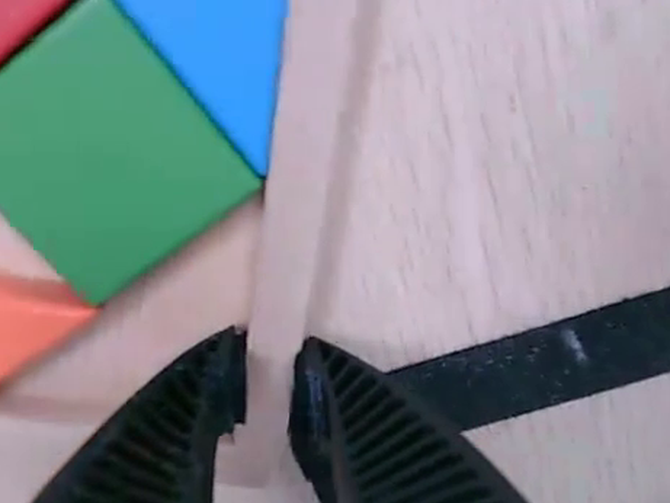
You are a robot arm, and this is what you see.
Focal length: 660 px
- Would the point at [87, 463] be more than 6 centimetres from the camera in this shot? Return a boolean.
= true
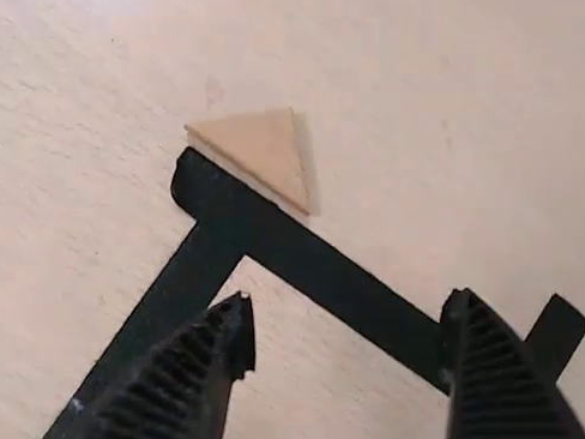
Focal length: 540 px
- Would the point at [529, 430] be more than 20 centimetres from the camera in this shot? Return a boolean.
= false
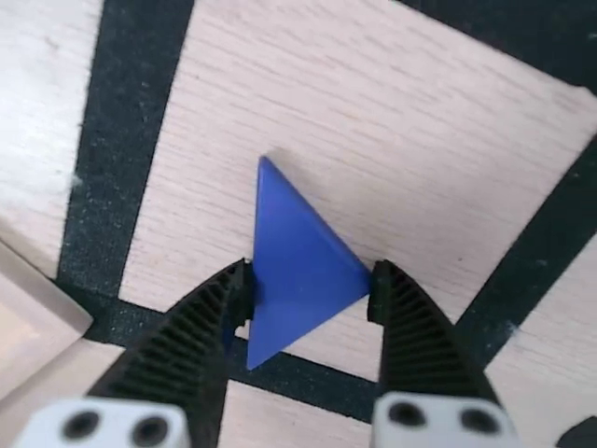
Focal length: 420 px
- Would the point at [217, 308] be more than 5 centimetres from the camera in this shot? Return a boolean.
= true
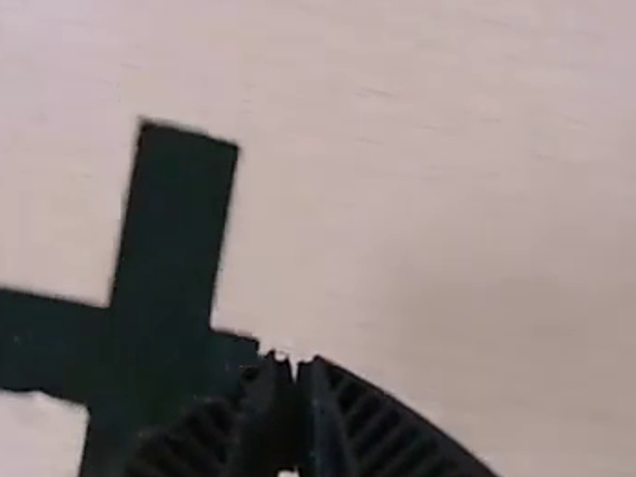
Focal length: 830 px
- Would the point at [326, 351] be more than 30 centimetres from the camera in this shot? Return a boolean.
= false
